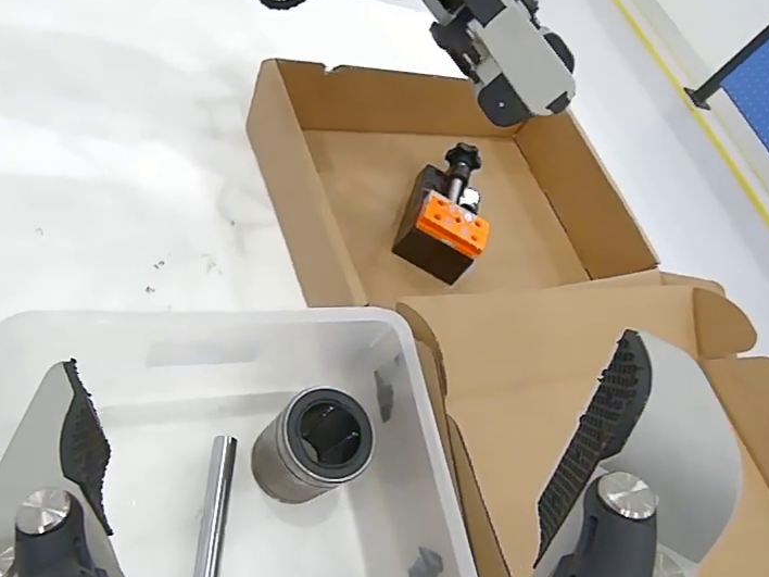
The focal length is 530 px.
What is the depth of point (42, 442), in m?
0.096
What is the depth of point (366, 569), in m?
0.316
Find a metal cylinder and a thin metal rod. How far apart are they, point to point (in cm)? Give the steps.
Metal cylinder: pixel (340, 439), depth ~ 28.8 cm
Thin metal rod: pixel (224, 448), depth ~ 31.1 cm
Offset in the image plane ~ 6.9 cm
Depth offset = 31.1 - 28.8 = 2.3 cm
Straight-line distance = sqrt(offset in the image plane**2 + depth offset**2) = sqrt(6.9**2 + 2.3**2) = 7.3 cm
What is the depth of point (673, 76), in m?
2.706
